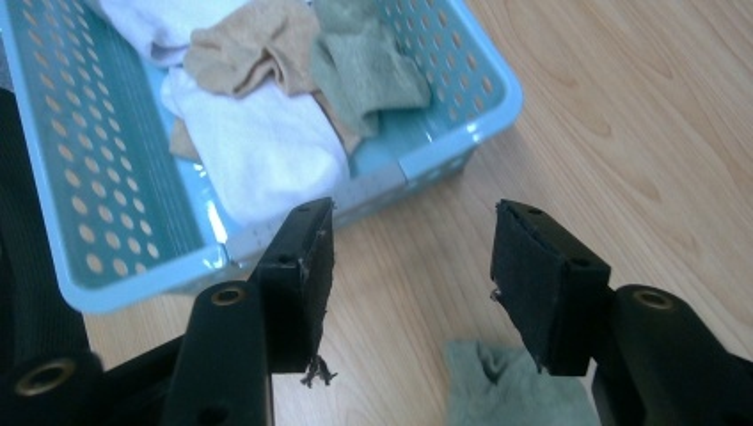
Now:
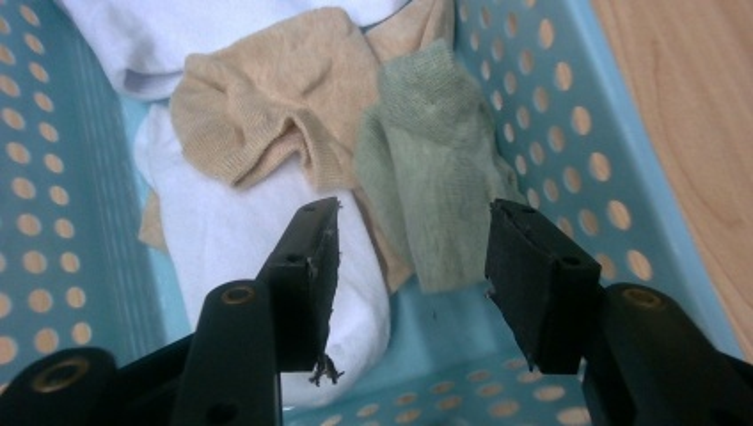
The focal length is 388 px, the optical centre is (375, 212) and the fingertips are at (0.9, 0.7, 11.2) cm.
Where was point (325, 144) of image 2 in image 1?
[291, 66]
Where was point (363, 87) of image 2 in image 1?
[310, 29]
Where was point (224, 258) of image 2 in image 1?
[231, 137]
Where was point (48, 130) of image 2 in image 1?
[102, 88]
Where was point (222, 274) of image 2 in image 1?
[232, 146]
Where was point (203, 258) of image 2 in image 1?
[217, 141]
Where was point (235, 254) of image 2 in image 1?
[238, 133]
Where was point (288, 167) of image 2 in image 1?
[268, 84]
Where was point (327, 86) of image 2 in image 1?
[287, 32]
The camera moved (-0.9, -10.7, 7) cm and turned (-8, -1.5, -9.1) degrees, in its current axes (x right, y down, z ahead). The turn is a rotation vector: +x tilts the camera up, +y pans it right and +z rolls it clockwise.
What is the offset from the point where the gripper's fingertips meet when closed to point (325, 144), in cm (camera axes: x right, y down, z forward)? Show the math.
Match in image 1: (291, 66)
Lens distortion: small
With the camera's turn undone = (291, 66) rotated by (8, 1.5, 9.1) degrees = (326, -10)
Shift in y = -10 - 144 = -154 px
Pixels from centre = -10 - 212 = -222 px
Depth = (focal length · move down - pixels from centre · move ahead) / shift = (388 · (-10.7) - (-222) · 7) / (-154) = (-4151.6 - (-1554)) / (-154) = -2597.6 / (-154) = 16.9 cm
Right of the camera = (x - centre x) · depth / focal length = (325 - 375) · 16.9 / 388 = -2.2 cm
Down from the camera = (y - centre y) · depth / focal length = (144 - 212) · 16.9 / 388 = -3.0 cm
From the fingertips = (right, down, depth) - fingertips = (-2.2, -3.0, 16.9) - (0.9, 0.7, 11.2) = (-3.1, -3.7, 5.7) cm
Is that point where the fingertips would close? no
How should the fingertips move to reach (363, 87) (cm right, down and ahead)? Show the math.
Match in image 1: (310, 29)
Lens distortion: small
With the camera's turn undone = (310, 29) rotated by (8, 1.5, 9.1) degrees = (352, -50)
Shift in y = -50 - 87 = -137 px
Pixels from centre = -50 - 212 = -262 px
Depth = (focal length · move down - pixels from centre · move ahead) / shift = (388 · (-10.7) - (-262) · 7) / (-137) = (-4151.6 - (-1834)) / (-137) = -2317.6 / (-137) = 16.9 cm
Right of the camera = (x - centre x) · depth / focal length = (363 - 375) · 16.9 / 388 = -0.5 cm
Down from the camera = (y - centre y) · depth / focal length = (87 - 212) · 16.9 / 388 = -5.4 cm
From the fingertips = (right, down, depth) - fingertips = (-0.5, -5.4, 16.9) - (0.9, 0.7, 11.2) = (-1.4, -6.1, 5.7) cm
Is that point where the fingertips would close? no
